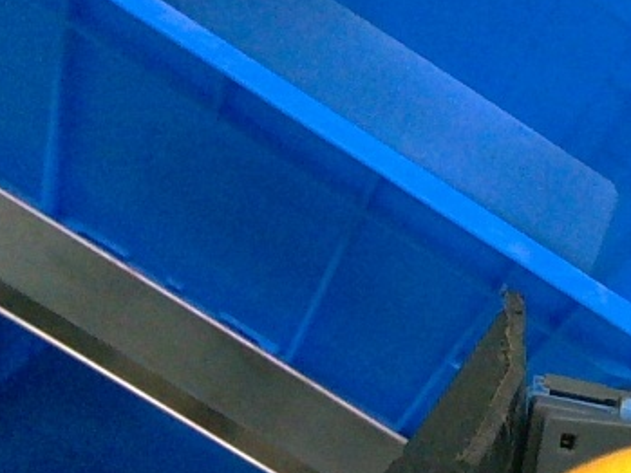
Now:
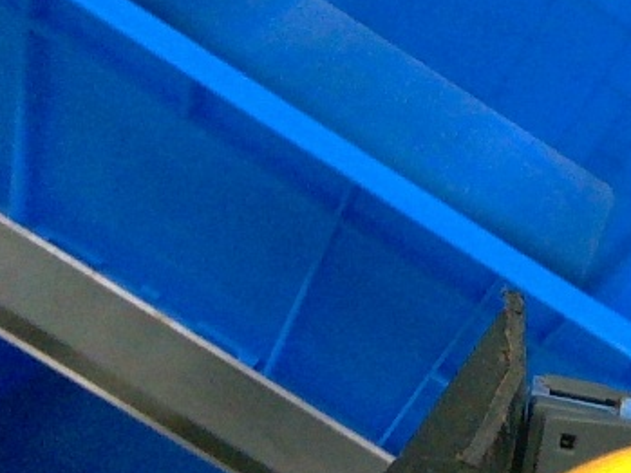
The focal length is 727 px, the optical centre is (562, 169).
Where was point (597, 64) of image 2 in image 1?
[606, 63]
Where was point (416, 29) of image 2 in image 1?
[427, 29]
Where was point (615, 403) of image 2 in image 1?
on the gripper
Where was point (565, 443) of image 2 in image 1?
on the gripper
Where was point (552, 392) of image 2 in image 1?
on the gripper
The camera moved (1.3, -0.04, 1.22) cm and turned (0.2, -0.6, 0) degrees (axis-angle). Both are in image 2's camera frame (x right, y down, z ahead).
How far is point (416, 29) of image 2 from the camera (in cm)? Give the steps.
Same point in image 1: (427, 29)
Lens distortion: small
Corrected for the turn = (427, 29) rotated by (-0.2, 0.6, 0) degrees = (435, 32)
Shift in x = 435 - 416 = 19 px
Pixels from centre = 435 - 562 = -127 px
Depth = (focal length * move right - pixels from centre * move ahead) / shift = (727 * 1.3 - (-127) * 1.22) / 19 = (945.1 - (-154.94)) / 19 = 1100.04 / 19 = 57.9 cm
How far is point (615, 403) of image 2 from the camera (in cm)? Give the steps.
Same point in image 1: it moves with the camera, so can't triangulate
Estimated depth ~ 9.4 cm
